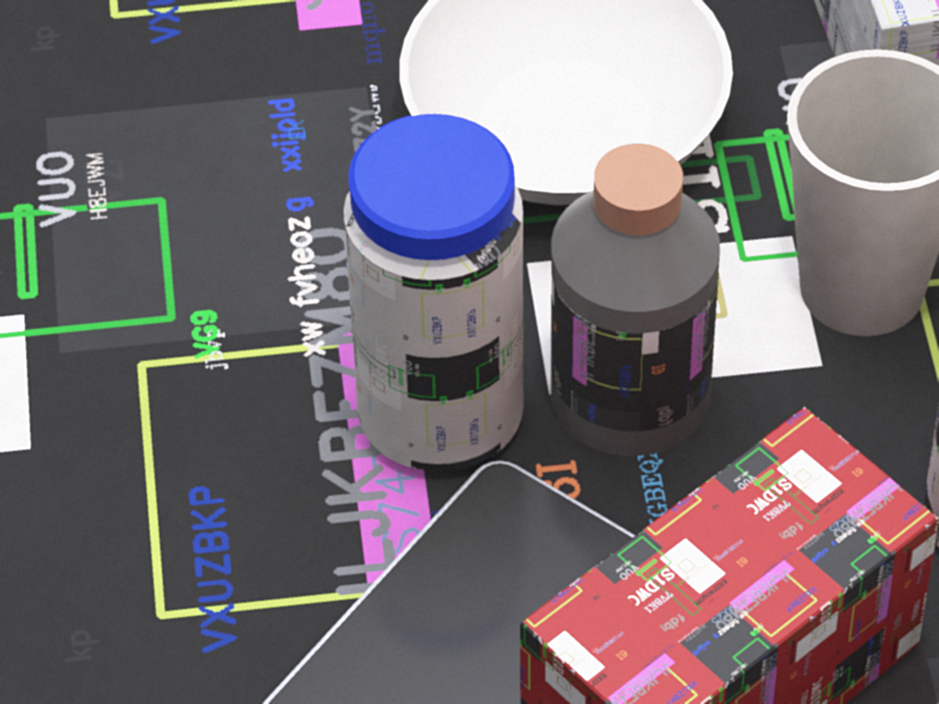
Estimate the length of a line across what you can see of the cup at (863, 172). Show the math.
Physical size ≈ 10.8 cm
Edges: (863, 50), (863, 335)
Size in the image = 335 − 50 = 285 px
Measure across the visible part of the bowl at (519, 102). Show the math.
Physical size ≈ 11.9 cm
Edges: (406, 102), (724, 102)
Size in the image = 724 − 406 = 318 px
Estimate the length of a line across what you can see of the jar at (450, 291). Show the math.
Physical size ≈ 5.9 cm
Edges: (349, 293), (521, 291)
Size in the image = √((521 − 349)² + (293 − 291)²) = 172 px
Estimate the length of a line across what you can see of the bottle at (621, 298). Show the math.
Physical size ≈ 5.7 cm
Edges: (551, 298), (716, 300)
Size in the image = √((716 − 551)² + (300 − 298)²) = 165 px
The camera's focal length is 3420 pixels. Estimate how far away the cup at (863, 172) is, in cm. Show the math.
Distance = focal length × physical size / size in the image = 3420 × 10.8 / 285 = 129.6 cm
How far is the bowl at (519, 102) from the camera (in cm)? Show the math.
Distance = focal length × physical size / size in the image = 3420 × 11.9 / 318 = 128.0 cm
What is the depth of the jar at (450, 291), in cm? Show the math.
Distance = focal length × physical size / size in the image = 3420 × 5.9 / 172 = 117.3 cm
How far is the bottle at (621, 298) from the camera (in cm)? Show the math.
Distance = focal length × physical size / size in the image = 3420 × 5.7 / 165 = 118.1 cm
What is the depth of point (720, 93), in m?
1.29
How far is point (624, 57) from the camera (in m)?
1.34
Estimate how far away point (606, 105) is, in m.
1.32
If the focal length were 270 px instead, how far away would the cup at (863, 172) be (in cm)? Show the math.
Distance = focal length × physical size / size in the image = 270 × 10.8 / 285 = 10.2 cm
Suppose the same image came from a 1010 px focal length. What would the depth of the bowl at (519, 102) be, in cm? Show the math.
Distance = focal length × physical size / size in the image = 1010 × 11.9 / 318 = 37.8 cm
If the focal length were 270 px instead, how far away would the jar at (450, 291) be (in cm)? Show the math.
Distance = focal length × physical size / size in the image = 270 × 5.9 / 172 = 9.3 cm
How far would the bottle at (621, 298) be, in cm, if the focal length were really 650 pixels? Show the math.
Distance = focal length × physical size / size in the image = 650 × 5.7 / 165 = 22.5 cm
